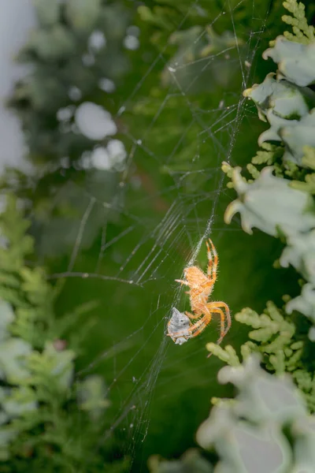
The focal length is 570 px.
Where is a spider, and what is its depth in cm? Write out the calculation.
Position in the image: (201, 301)
Edge pixels: (209, 356), (210, 240)
Size in the image = √((210 - 209)² + (356 - 240)²) = 116 px
Real size ≈ 2.5 cm
Depth = focal length × real size / size in the image = 570 × 2.5 / 116 = 12.3 cm
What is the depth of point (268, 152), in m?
0.10
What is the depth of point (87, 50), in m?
0.16
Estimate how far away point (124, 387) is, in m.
0.15
